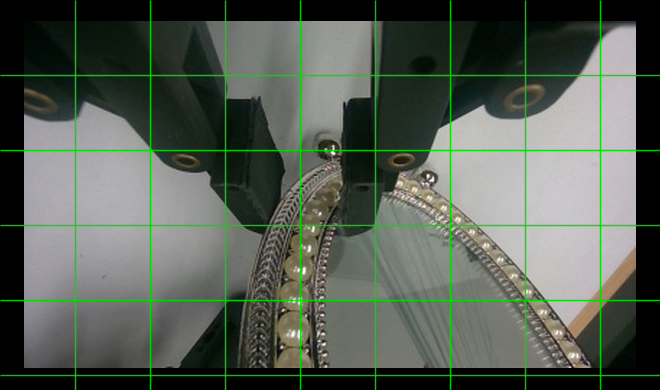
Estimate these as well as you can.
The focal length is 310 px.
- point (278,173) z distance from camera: 10.6 cm.
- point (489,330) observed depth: 12.3 cm.
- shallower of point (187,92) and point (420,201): Point (187,92).
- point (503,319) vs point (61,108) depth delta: 6.7 cm.
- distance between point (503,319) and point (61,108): 15.7 cm.
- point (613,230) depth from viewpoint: 25.5 cm.
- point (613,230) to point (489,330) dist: 21.6 cm.
